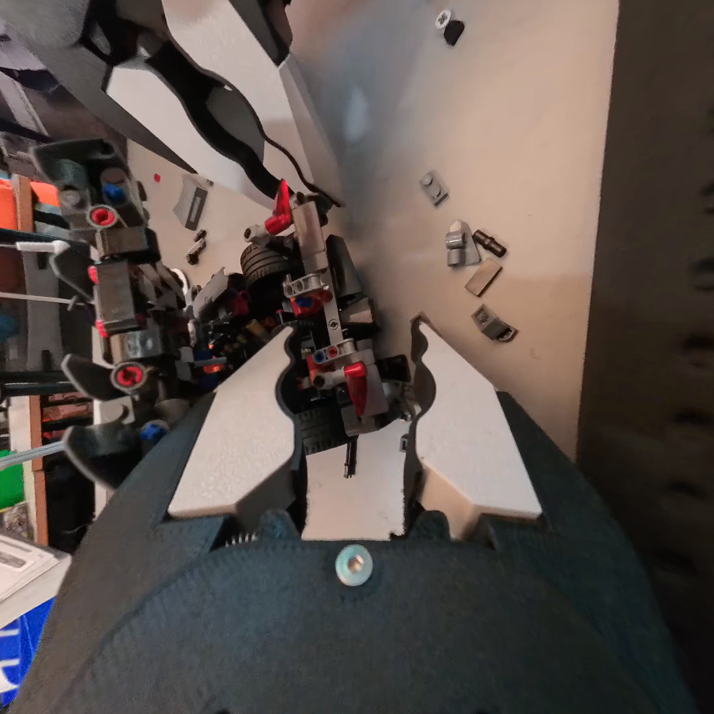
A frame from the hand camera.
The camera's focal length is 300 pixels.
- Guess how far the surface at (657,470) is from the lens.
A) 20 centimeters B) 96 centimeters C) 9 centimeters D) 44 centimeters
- C)
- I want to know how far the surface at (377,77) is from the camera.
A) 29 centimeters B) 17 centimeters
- B)
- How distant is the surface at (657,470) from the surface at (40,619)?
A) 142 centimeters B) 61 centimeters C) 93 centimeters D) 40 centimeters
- B)
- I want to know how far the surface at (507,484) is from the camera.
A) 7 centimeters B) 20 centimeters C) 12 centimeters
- A)
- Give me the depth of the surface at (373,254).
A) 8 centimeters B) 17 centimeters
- B)
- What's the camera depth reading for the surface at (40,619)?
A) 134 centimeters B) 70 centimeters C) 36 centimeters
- C)
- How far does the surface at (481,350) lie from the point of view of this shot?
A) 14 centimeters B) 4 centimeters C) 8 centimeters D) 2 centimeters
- A)
